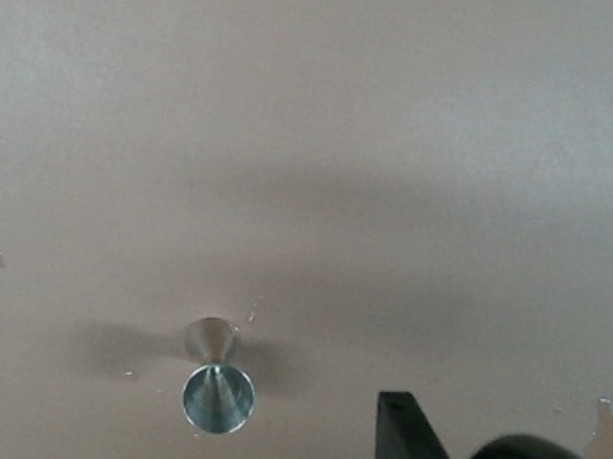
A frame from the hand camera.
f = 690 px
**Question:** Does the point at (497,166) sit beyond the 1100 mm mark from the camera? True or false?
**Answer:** false

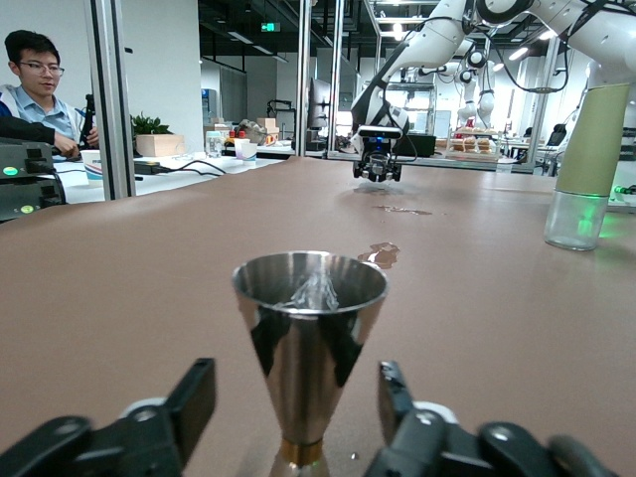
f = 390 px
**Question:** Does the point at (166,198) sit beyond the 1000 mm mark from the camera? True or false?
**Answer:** false

